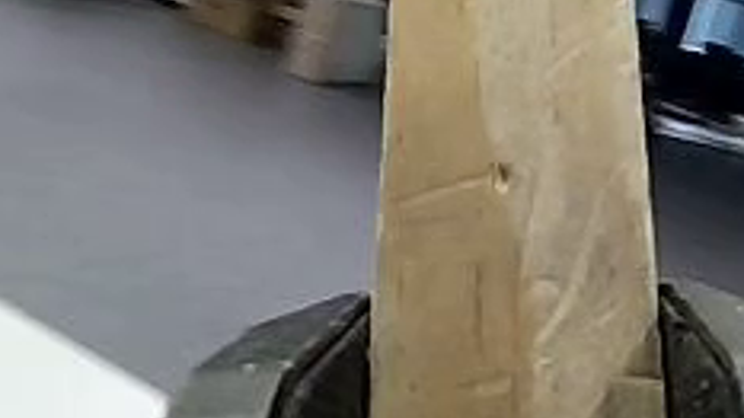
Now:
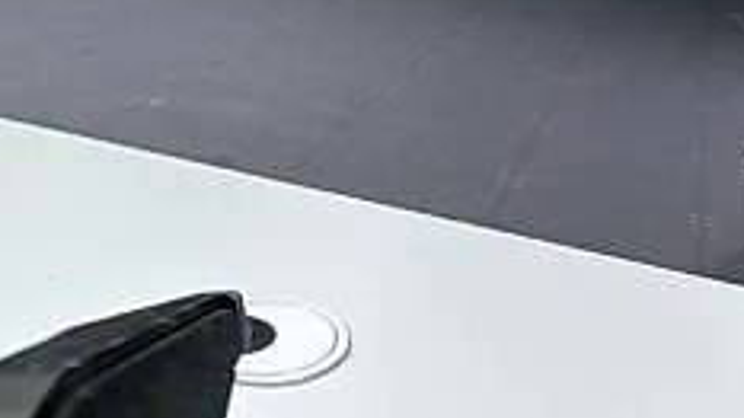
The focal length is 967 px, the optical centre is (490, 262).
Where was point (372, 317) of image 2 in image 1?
out of view
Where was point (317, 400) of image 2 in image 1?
out of view
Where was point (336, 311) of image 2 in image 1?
out of view
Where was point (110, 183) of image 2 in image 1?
out of view
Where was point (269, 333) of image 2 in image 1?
out of view
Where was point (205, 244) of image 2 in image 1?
out of view
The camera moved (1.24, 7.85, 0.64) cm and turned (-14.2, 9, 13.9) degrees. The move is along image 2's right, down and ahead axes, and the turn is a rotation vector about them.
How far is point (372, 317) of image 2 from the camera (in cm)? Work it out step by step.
Same point in image 1: out of view, so can't triangulate
Depth by eye ≈ 39.2 cm
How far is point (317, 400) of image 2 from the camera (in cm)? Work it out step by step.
Same point in image 1: out of view, so can't triangulate
Depth by eye ≈ 33.9 cm
